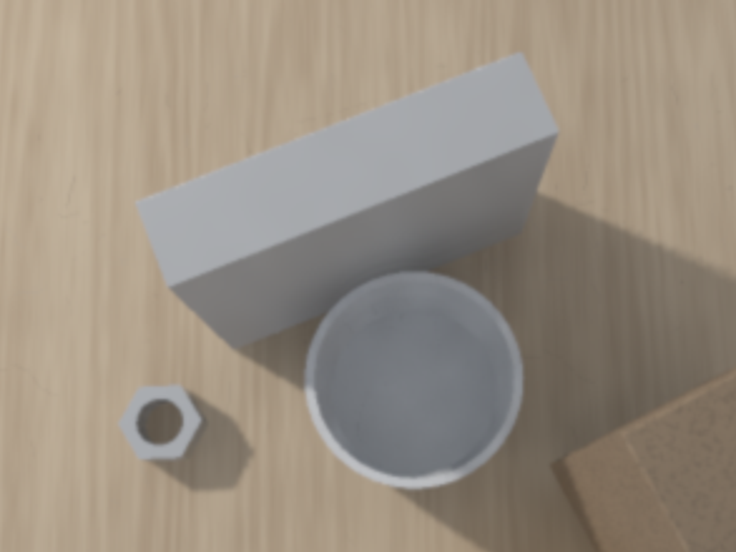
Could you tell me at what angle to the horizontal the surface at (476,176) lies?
approximately 89 degrees
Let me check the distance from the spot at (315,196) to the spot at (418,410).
approximately 11.3 centimeters
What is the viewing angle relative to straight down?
approximately 14 degrees
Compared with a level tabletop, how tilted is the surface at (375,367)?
approximately 0 degrees
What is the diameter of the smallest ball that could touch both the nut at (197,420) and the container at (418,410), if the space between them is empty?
approximately 4.1 centimeters
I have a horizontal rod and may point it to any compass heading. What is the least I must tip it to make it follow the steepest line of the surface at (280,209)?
approximately 0 degrees
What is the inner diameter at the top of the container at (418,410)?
approximately 6.7 centimeters
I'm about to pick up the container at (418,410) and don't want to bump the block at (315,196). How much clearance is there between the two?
approximately 0.4 centimeters
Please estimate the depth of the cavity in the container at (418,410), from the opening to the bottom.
approximately 3.4 centimeters
